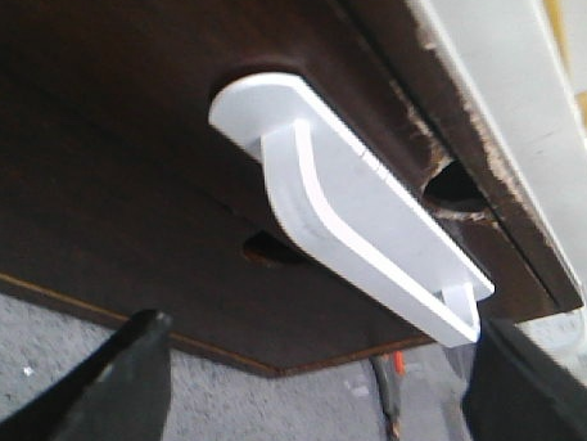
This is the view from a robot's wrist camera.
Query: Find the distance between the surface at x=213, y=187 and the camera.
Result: Roughly 20.8 cm
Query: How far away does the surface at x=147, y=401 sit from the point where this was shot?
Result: Roughly 10.0 cm
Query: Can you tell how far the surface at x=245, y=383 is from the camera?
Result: Roughly 42.1 cm
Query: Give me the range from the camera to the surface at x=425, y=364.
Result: Roughly 77.4 cm
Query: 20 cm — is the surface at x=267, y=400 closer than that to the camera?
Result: No
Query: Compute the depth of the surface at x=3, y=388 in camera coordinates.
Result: Roughly 26.5 cm
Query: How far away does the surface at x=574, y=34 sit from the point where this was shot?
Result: Roughly 17.6 cm
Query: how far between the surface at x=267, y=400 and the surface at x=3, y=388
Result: Roughly 20.7 cm
